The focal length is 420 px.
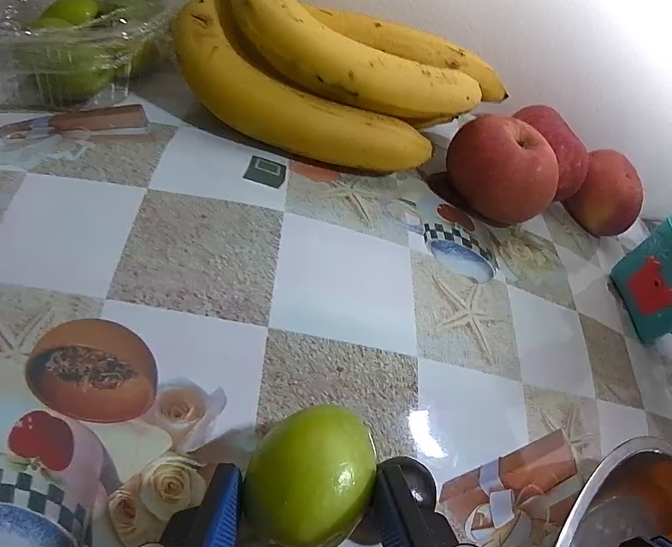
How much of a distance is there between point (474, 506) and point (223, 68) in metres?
0.251

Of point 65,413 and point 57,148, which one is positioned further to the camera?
point 57,148

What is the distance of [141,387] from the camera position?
0.137 meters

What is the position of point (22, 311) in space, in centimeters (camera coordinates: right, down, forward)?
(-12.5, 0.8, 13.4)

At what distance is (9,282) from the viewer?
138 mm

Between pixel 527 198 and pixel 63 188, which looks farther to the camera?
pixel 527 198

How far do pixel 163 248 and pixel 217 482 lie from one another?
0.354 ft

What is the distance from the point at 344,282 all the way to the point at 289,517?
4.45 inches

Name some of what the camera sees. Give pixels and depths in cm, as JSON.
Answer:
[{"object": "green fruit", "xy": [310, 481], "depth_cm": 10.1}]

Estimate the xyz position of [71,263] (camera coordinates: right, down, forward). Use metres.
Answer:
(-0.110, -0.009, 0.153)

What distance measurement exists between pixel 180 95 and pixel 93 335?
175 millimetres

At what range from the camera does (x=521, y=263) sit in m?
0.256

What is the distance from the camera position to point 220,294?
16.7 centimetres

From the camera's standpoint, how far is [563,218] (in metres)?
0.329

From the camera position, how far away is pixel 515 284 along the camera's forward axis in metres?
0.241

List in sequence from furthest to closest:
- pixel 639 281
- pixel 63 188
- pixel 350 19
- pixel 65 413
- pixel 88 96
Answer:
1. pixel 639 281
2. pixel 350 19
3. pixel 88 96
4. pixel 63 188
5. pixel 65 413

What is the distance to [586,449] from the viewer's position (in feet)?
0.638

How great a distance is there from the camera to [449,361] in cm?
18.9
